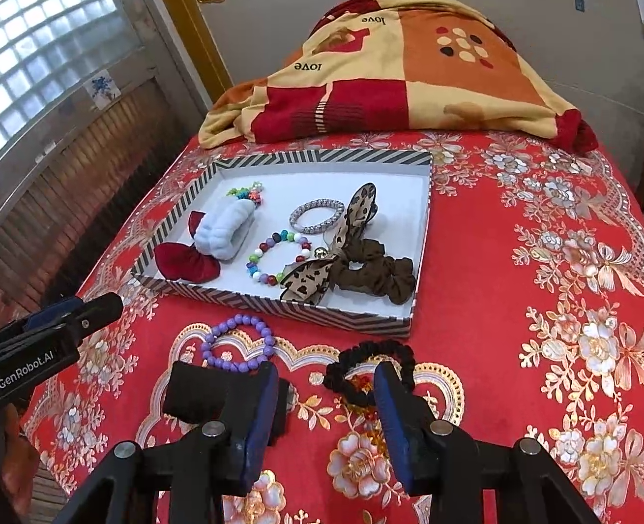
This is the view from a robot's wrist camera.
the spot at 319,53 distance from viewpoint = 50.1 cm.
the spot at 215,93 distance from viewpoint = 79.1 cm.
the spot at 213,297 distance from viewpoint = 28.4 cm.
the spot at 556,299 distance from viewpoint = 21.6 cm.
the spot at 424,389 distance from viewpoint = 20.3 cm.
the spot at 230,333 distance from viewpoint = 27.7 cm.
